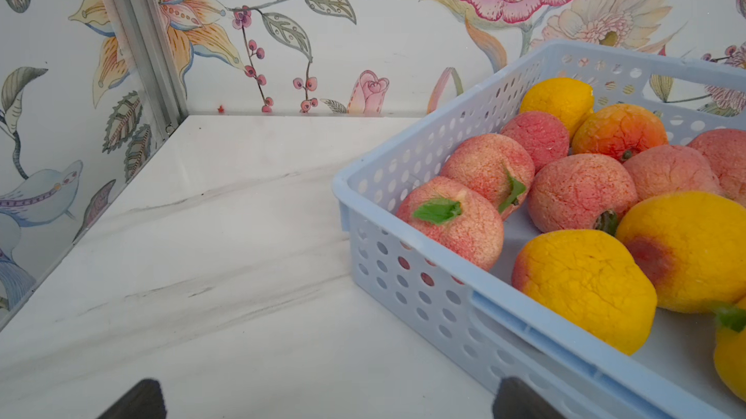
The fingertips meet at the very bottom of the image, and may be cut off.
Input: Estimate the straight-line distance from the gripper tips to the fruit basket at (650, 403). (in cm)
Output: 10.2
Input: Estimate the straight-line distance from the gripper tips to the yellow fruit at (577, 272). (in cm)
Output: 14.4
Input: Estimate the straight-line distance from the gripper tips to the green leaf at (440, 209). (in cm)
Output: 13.1
